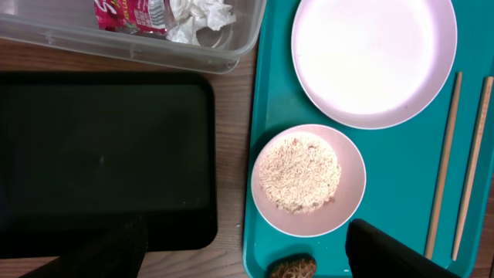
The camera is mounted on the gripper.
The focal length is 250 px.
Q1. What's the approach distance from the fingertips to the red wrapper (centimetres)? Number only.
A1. 17.4

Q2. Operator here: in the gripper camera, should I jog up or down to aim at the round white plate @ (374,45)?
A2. up

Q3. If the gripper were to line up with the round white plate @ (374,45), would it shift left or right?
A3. right

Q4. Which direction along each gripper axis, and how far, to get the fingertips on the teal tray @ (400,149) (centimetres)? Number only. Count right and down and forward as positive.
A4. (18.9, 7.4, 20.2)

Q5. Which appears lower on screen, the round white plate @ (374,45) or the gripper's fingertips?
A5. the gripper's fingertips

